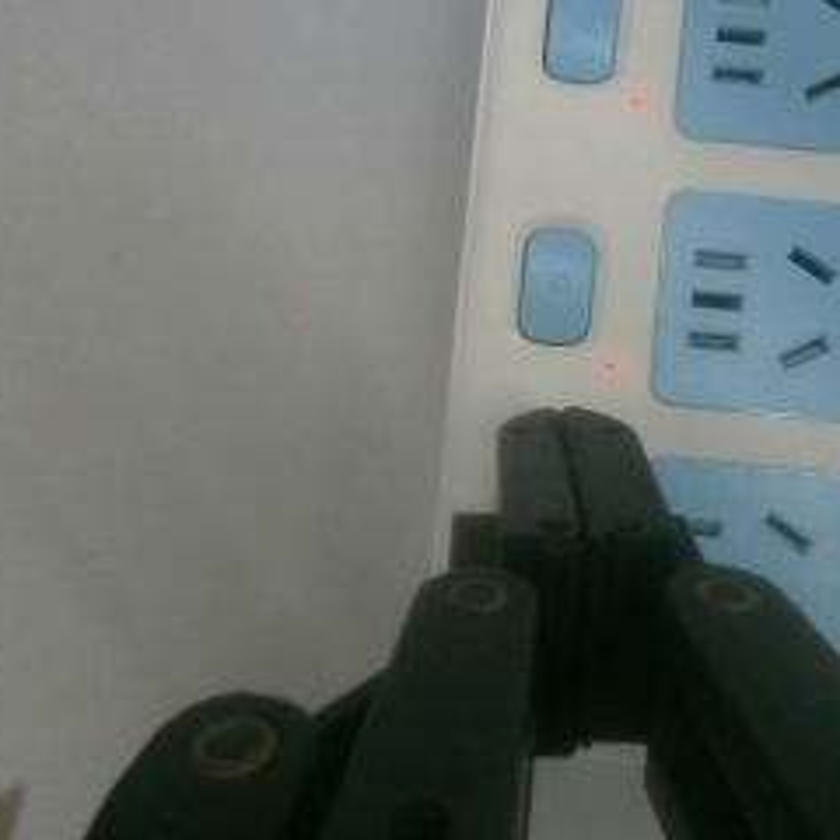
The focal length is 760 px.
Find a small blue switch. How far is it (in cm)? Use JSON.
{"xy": [558, 288], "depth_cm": 12.2}
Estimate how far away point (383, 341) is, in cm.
15.1
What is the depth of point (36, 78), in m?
0.15
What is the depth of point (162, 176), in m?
0.15
